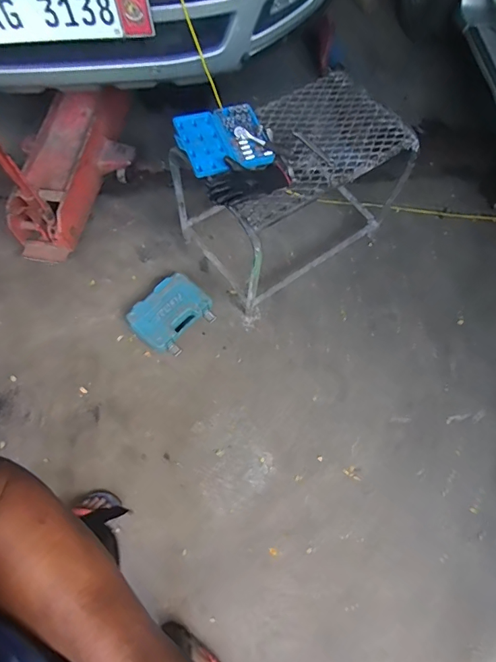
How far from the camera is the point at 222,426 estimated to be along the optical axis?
1327mm

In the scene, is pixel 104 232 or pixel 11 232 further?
pixel 104 232

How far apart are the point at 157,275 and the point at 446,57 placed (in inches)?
63.97

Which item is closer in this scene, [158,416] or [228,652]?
[228,652]

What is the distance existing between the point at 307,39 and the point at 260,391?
148.9 centimetres

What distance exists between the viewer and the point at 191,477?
127.8 centimetres

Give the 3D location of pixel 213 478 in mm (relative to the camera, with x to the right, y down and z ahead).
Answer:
(-104, 450, 1264)

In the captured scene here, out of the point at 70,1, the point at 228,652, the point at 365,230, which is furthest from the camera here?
the point at 365,230

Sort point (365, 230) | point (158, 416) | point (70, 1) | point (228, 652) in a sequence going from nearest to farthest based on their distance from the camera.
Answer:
point (70, 1) → point (228, 652) → point (158, 416) → point (365, 230)

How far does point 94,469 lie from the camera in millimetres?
1252

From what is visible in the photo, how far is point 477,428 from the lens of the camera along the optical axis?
53.46 inches

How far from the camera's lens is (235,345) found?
143.9 cm

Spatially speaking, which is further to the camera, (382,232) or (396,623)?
(382,232)

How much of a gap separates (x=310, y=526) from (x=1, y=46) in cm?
155.3

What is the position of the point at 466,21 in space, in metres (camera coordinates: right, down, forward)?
(0.842, -1.190, 1.592)

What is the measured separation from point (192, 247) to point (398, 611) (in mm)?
1346

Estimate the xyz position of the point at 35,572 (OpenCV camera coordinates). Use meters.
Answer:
(-0.147, 0.167, 0.286)

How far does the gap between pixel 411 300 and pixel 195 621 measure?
1.231 m

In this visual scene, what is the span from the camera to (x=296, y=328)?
148.0cm

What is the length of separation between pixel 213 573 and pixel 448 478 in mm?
763

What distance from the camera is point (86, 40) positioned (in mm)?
1077

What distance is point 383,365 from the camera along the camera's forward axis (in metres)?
1.410

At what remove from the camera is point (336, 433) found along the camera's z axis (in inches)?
52.58
